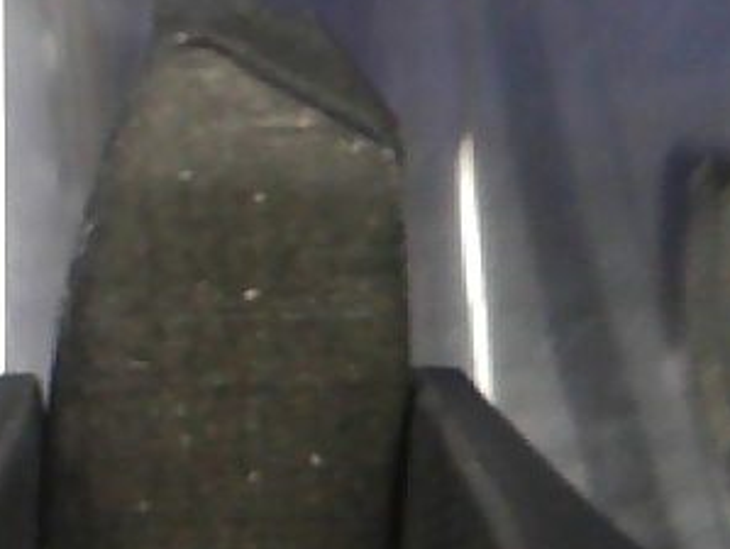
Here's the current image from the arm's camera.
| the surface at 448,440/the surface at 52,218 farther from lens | surface at 52,218 |
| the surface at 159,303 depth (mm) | 110 |
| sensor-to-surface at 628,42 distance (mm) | 305 |
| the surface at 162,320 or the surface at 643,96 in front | surface at 162,320 |
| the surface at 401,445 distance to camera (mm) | 118 |
